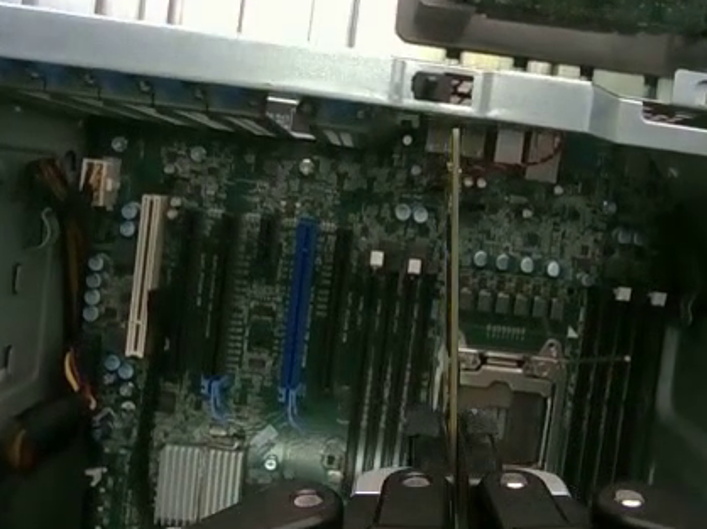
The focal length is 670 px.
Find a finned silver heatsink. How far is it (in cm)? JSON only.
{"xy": [202, 477], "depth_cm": 36.3}
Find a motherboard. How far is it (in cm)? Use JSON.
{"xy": [266, 291], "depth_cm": 36.6}
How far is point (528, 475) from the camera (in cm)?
11.4
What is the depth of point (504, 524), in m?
0.094
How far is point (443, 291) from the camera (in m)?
0.373
